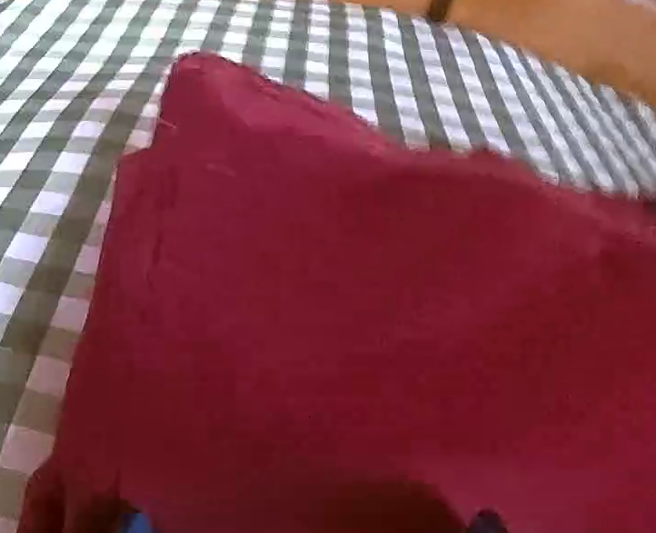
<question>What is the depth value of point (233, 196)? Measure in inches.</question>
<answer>7.8 inches</answer>
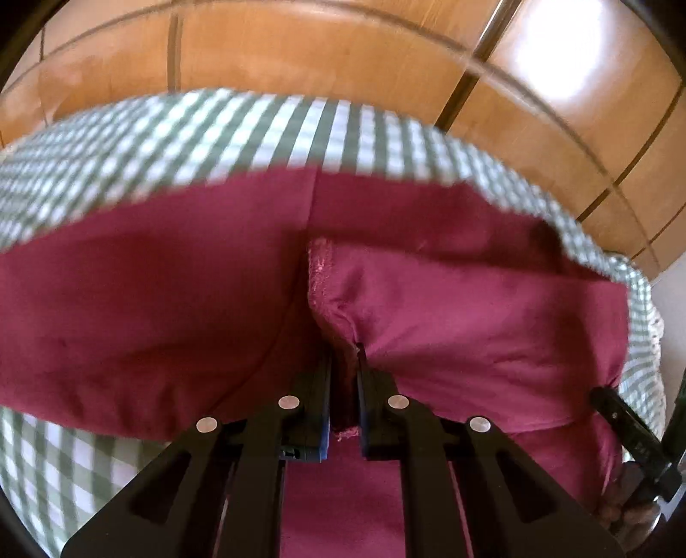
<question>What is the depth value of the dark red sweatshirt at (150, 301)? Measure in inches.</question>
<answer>4.9 inches</answer>
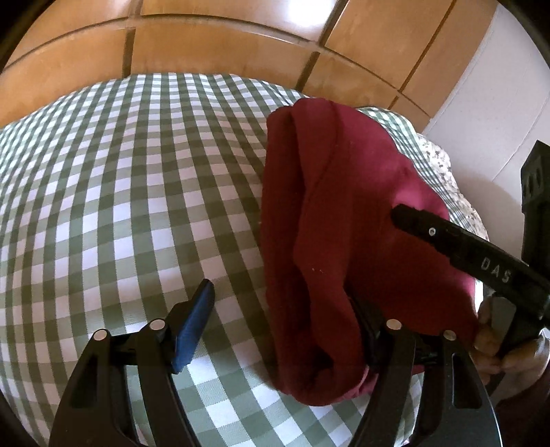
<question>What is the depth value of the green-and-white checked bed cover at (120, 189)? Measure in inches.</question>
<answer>5.5 inches</answer>
